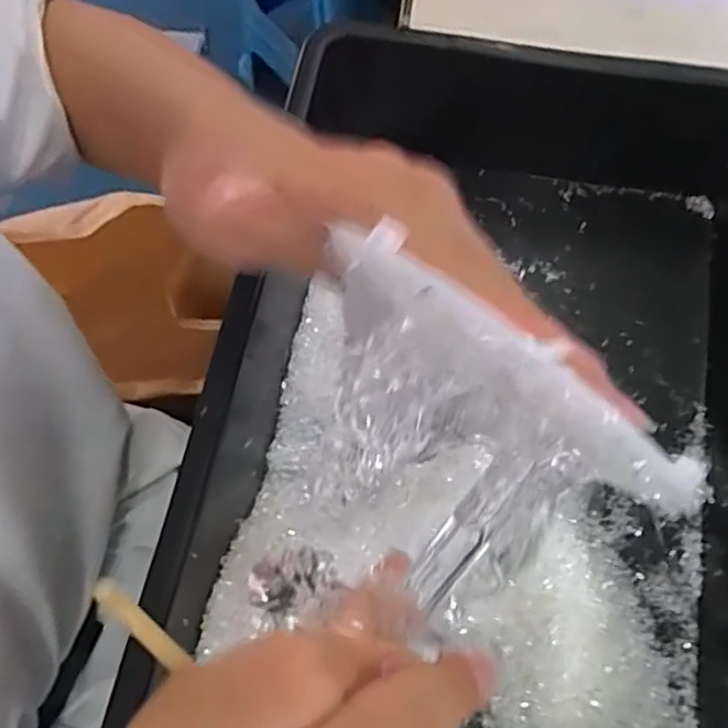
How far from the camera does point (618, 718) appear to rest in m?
0.30

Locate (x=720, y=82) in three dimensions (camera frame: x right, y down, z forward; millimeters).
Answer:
(194, -151, 365)

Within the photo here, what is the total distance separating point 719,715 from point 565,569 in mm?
103

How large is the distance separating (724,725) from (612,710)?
60 millimetres

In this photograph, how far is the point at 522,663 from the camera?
319 mm

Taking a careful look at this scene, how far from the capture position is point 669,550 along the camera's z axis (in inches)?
13.70

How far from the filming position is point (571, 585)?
0.32 m

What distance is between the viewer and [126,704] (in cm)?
25.9

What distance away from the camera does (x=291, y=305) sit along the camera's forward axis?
1.330 feet

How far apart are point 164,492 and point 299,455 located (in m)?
0.14

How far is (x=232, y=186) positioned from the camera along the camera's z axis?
21.5cm

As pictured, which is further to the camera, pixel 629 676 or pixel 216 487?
pixel 216 487

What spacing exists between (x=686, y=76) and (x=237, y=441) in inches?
12.48

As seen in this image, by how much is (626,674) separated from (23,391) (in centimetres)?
30.6

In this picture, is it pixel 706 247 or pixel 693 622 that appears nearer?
pixel 693 622

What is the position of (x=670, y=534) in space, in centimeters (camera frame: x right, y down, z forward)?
(16.8, 9.4, 35.1)

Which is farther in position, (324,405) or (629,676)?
(324,405)

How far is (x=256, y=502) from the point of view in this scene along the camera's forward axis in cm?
36.5

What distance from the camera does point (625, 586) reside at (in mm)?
341

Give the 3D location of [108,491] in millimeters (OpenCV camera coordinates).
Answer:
(-143, 74, 385)

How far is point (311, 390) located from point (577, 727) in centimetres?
22.1
